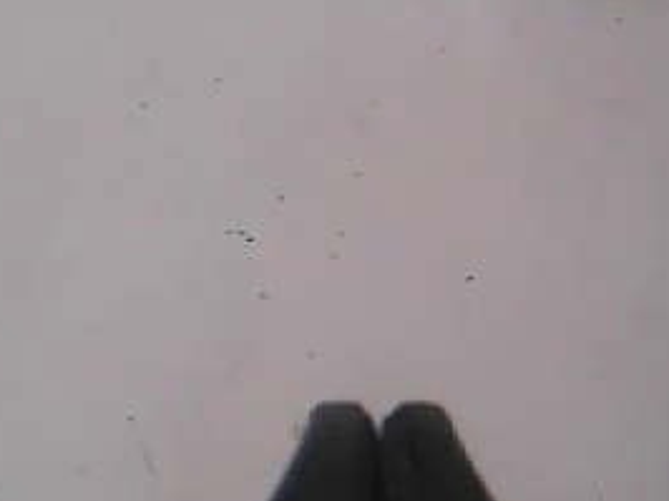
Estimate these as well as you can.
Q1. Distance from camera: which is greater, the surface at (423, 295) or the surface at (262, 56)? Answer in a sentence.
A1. The surface at (262, 56) is further away.

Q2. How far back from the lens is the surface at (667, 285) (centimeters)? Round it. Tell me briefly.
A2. About 33 centimeters from the camera.

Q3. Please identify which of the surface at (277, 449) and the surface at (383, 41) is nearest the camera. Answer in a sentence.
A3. The nearer one is the surface at (277, 449).

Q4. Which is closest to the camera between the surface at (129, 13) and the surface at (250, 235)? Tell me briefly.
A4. the surface at (250, 235)

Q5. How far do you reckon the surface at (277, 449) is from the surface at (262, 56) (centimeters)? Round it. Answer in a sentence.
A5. They're about 18 centimeters apart.

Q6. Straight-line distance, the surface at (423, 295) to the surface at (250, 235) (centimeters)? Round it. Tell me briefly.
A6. About 6 centimeters apart.

